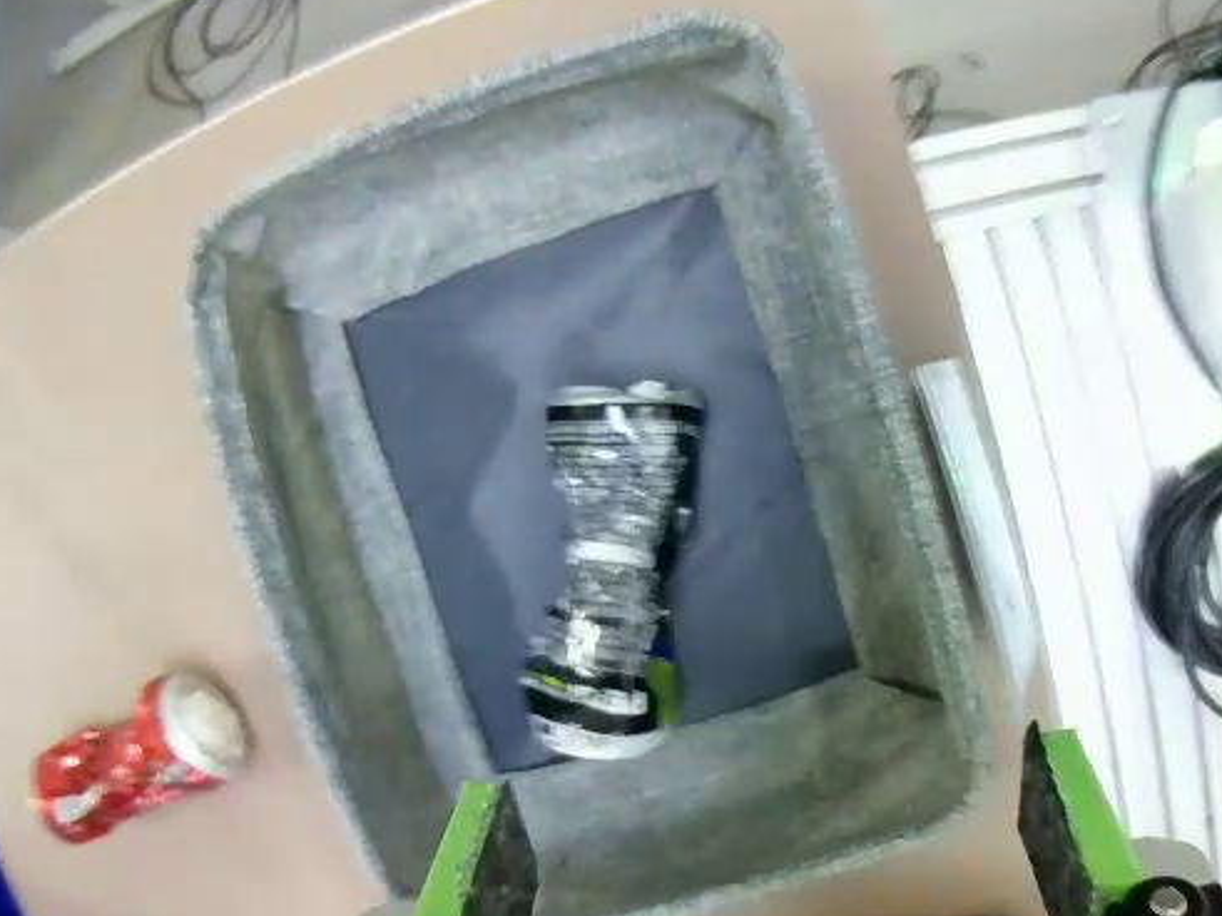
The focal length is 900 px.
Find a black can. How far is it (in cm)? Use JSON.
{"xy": [608, 568], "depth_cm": 31.4}
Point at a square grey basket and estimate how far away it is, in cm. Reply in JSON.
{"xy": [272, 451], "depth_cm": 30.2}
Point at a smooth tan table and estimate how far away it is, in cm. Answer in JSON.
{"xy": [73, 551], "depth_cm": 36.5}
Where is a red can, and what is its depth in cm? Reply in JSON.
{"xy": [140, 755], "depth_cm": 33.4}
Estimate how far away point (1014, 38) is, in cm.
109.6
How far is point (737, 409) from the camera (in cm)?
34.7
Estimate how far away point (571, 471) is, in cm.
32.1
